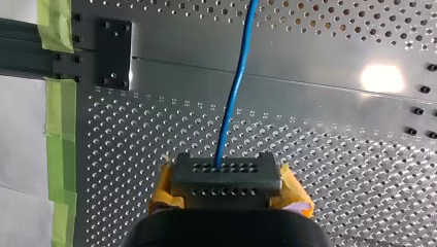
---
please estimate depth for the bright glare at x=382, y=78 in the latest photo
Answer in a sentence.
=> The depth of the bright glare at x=382, y=78 in the latest photo is 42.9 centimeters.
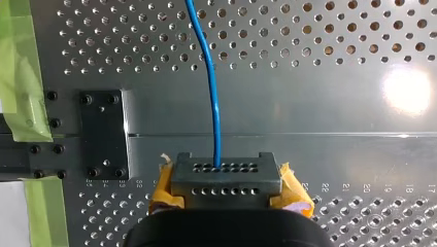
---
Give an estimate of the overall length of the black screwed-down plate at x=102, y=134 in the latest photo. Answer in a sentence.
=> The real-world length of the black screwed-down plate at x=102, y=134 in the latest photo comes to approximately 9.8 centimeters.
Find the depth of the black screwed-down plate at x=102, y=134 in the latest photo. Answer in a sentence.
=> The photo places the black screwed-down plate at x=102, y=134 in the latest photo at a depth of 34.0 centimeters.
